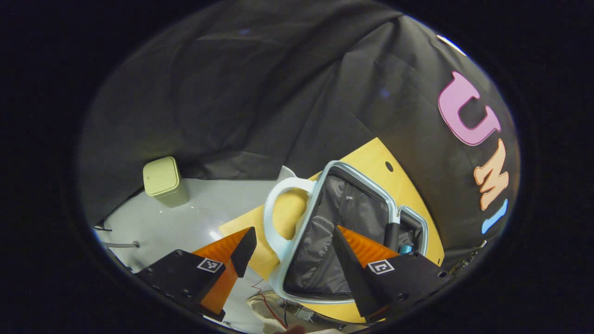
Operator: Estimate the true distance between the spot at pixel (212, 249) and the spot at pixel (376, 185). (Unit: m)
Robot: Around 0.340 m, point to point.
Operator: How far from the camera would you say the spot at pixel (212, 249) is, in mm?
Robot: The depth is 82 mm.
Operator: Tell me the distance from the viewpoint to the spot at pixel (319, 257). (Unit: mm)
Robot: I'd estimate 191 mm.
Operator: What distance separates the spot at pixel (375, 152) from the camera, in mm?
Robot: About 565 mm from the camera.
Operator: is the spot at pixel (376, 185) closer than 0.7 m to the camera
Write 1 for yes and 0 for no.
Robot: 1
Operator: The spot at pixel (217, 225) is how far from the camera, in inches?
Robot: Looks like 28.4 in.
